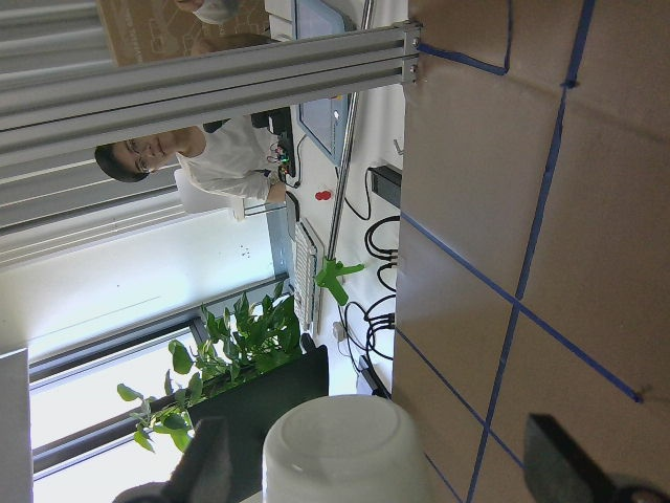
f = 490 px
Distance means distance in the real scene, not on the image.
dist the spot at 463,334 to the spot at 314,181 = 62.4 cm.
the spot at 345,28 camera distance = 80.5 cm.
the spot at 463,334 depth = 69.0 cm.
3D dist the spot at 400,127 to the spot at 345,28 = 18.7 cm.
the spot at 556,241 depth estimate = 48.8 cm.
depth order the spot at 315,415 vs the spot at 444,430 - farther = The spot at 444,430.
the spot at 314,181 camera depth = 119.2 cm.
